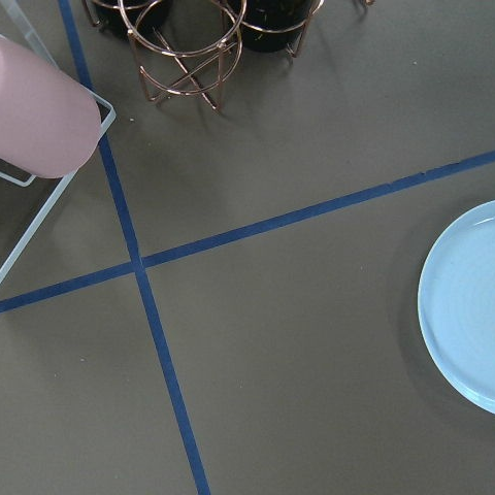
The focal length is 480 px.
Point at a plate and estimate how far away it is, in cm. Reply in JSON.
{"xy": [481, 278], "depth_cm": 41.7}
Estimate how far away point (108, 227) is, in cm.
42.0
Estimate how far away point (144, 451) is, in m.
0.399
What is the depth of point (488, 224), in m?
0.420
